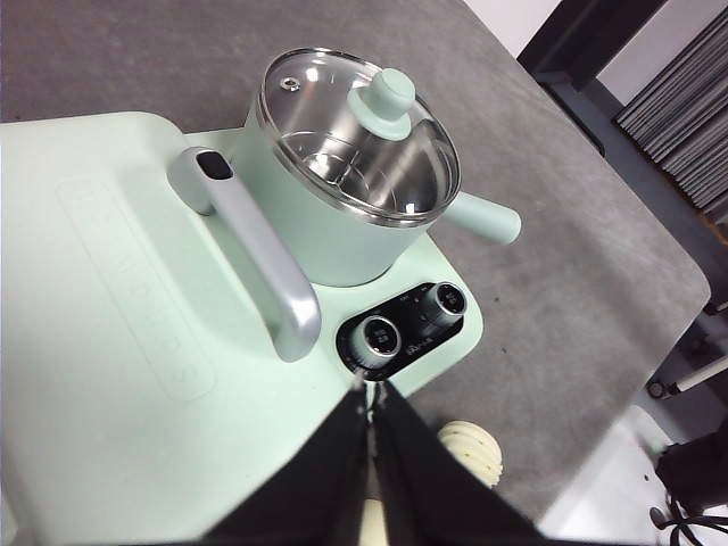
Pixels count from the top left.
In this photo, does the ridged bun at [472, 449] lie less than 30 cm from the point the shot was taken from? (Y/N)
N
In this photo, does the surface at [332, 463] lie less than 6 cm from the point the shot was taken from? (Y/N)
N
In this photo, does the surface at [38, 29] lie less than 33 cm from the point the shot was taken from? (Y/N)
N
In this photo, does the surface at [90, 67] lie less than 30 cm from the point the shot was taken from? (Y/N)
N
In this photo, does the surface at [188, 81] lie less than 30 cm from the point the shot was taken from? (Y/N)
N
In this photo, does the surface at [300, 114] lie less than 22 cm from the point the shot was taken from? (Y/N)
N
